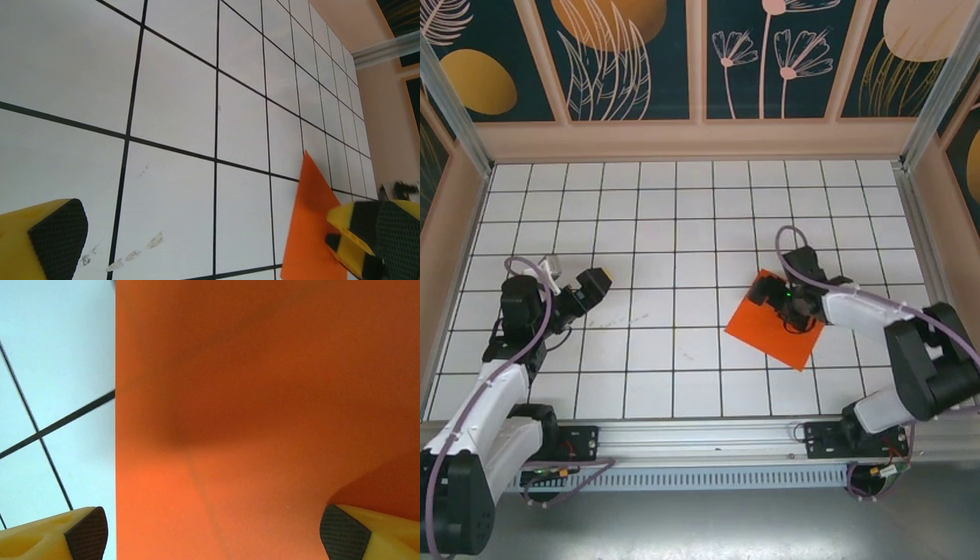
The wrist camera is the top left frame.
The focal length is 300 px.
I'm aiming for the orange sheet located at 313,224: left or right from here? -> Right, judging by the image.
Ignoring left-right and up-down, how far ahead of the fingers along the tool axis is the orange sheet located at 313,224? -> It's 23.6 cm.
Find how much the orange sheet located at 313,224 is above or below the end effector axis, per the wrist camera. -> 26.9 cm down relative to the gripper axis.
